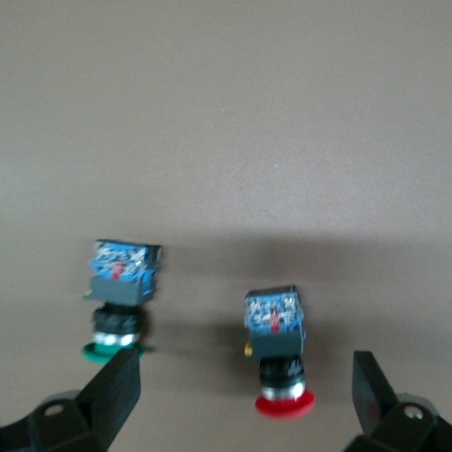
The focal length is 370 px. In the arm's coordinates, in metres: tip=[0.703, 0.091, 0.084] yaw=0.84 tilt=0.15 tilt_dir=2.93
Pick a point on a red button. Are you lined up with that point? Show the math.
Red button: at (278, 353)
Spot straight below the gripper: (263, 325)
Error right in the image ≈ 0.009 m
Error up in the image ≈ -0.017 m
Image right, in the arm's axes = (cos(yaw), sin(yaw)) = (cos(0.84), sin(0.84)) = (0.667, 0.745)
Image up, in the arm's axes = (-sin(yaw), cos(yaw)) = (-0.745, 0.667)
Move = error right · image right + error up · image up = 0.009 · (0.667, 0.745) + (-0.017) · (-0.745, 0.667) = (0.019, -0.005) m
Goal = tip + move = (0.703, 0.091) + (0.019, -0.005) = (0.722, 0.086) m
Length of the move = √(0.019² + (-0.005)²) = 0.01965 m
Lined up (within 0.02 m)? 0.01965 < 0.02, so yes
